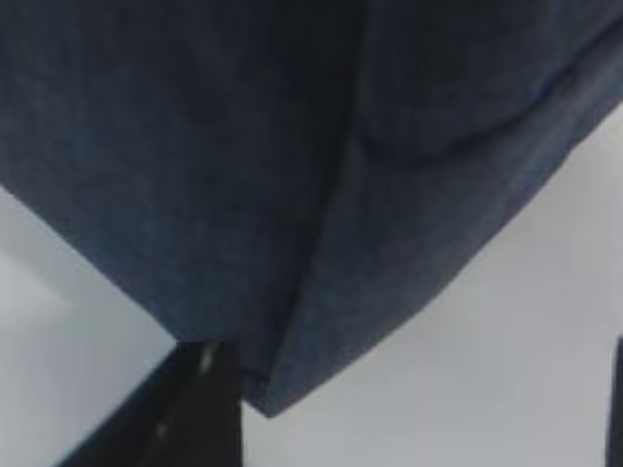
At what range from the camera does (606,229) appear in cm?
22.3

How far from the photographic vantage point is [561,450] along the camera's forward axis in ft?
0.699

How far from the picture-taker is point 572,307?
0.720ft

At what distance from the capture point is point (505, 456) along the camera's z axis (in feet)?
0.701

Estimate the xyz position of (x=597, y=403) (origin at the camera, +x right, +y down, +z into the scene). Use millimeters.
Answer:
(56, 33, 215)

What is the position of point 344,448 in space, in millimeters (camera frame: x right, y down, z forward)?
(7, 41, 217)

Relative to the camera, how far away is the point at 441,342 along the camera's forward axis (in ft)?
0.722

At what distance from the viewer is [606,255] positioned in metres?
0.222

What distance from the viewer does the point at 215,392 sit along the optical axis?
107mm

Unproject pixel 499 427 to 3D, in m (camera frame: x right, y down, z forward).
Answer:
(0.036, 0.037, 0.215)

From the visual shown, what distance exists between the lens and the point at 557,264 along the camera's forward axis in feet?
0.728

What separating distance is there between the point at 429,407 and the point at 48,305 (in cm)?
7.9

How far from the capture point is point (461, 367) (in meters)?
0.219
